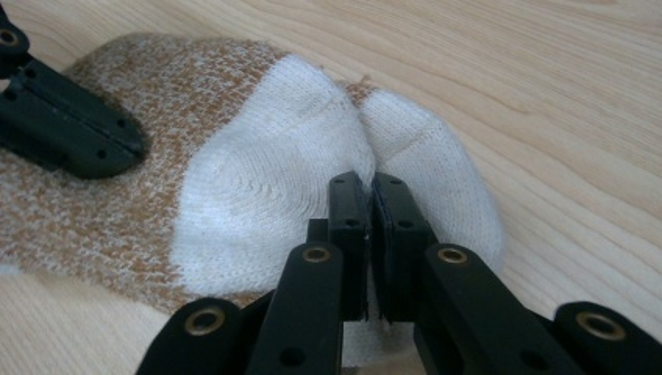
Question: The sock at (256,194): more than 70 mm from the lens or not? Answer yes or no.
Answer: yes

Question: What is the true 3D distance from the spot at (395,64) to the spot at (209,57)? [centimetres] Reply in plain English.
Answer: Straight-line distance, the spot at (395,64) to the spot at (209,57): 9.6 cm.

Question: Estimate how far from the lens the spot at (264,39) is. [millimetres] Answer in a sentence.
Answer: The spot at (264,39) is at a depth of 199 mm.

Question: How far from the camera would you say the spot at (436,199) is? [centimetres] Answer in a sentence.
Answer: The spot at (436,199) appears at a camera distance of 10.8 cm.

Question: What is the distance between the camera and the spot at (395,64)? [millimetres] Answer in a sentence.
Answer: From the lens, the spot at (395,64) is about 182 mm away.

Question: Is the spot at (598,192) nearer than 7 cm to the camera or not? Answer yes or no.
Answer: no

